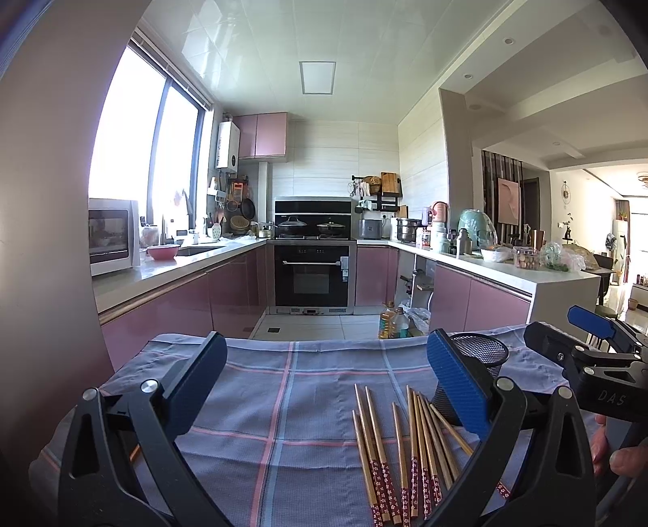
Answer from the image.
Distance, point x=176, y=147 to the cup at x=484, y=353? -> They're about 2.39 meters apart.
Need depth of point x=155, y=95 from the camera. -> Its depth is about 1.21 meters.
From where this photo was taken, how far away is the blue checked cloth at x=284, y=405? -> Approximately 0.28 meters.
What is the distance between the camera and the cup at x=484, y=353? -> Around 0.26 meters.
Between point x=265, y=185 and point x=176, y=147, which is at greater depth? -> That's point x=265, y=185.
